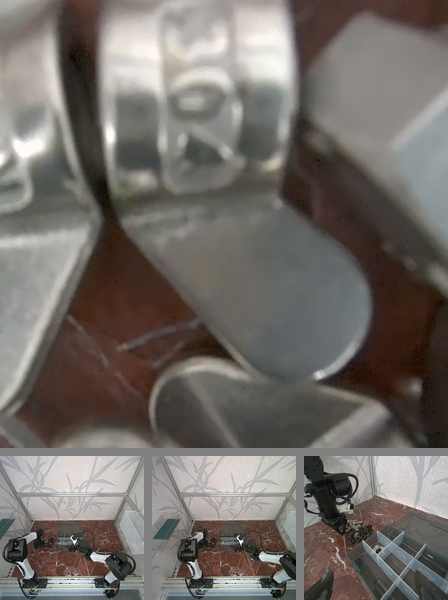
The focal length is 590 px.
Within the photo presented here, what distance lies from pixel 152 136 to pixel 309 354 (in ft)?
0.091

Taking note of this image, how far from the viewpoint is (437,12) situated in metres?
0.070

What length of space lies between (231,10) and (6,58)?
0.020 meters

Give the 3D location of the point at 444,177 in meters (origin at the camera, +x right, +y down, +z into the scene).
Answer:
(0.016, -0.003, 0.050)

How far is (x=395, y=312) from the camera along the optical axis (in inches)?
3.07

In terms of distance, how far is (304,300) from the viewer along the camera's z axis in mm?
64

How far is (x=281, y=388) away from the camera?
0.073 m

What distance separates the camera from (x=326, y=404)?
0.072 meters

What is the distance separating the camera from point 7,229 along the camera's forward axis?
58mm

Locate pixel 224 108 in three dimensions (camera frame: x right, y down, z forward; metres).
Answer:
(-0.001, -0.009, 0.055)

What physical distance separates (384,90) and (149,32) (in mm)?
19

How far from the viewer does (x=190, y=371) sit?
0.243 ft

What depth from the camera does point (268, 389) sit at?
0.073m

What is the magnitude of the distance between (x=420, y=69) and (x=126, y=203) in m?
0.026

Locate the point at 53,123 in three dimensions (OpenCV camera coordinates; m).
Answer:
(-0.015, -0.008, 0.053)

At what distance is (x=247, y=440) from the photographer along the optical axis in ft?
0.243

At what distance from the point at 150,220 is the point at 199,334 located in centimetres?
2.2
